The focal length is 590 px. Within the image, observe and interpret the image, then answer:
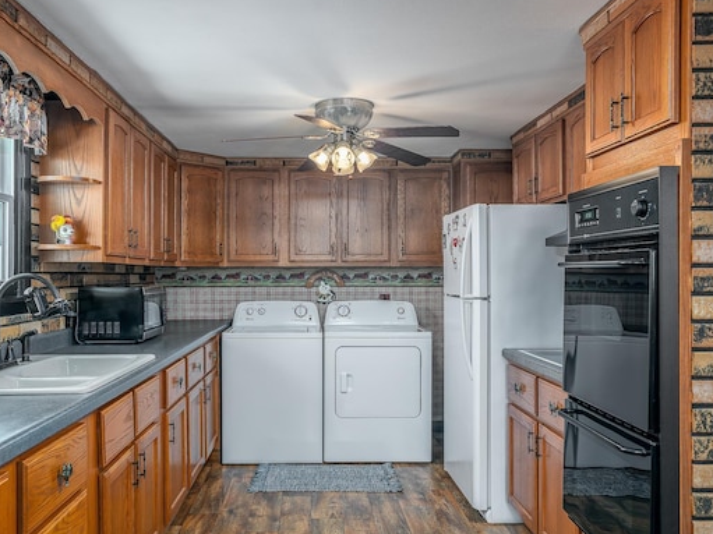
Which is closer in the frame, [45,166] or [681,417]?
[681,417]

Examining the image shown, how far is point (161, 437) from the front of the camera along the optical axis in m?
2.57

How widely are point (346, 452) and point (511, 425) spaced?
4.42 feet

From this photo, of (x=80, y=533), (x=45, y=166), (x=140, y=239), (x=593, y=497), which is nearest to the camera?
(x=80, y=533)

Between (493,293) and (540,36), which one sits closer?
(540,36)

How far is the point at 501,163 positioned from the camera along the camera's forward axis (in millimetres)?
4359

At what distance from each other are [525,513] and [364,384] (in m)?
1.43

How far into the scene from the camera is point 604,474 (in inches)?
79.2

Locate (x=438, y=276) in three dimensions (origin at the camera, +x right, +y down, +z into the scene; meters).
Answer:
(0.66, 0.08, 4.83)

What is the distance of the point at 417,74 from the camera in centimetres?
278

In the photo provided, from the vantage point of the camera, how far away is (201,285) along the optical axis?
4.72m

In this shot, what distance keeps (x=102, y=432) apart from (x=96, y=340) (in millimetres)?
1240

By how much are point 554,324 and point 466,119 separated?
1.31 m

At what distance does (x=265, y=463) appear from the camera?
390cm

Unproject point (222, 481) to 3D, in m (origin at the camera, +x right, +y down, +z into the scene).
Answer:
(-0.82, 1.32, 3.57)

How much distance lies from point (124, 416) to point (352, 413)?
2126mm

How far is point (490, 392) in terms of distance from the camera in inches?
122

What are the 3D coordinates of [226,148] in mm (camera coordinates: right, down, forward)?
(-938, -854, 4233)

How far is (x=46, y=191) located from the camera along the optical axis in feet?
8.96

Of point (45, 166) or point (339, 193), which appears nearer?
point (45, 166)

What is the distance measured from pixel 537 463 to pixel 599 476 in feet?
2.01

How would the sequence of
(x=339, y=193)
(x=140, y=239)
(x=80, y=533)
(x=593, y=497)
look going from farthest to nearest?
1. (x=339, y=193)
2. (x=140, y=239)
3. (x=593, y=497)
4. (x=80, y=533)

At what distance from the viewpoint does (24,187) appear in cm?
260
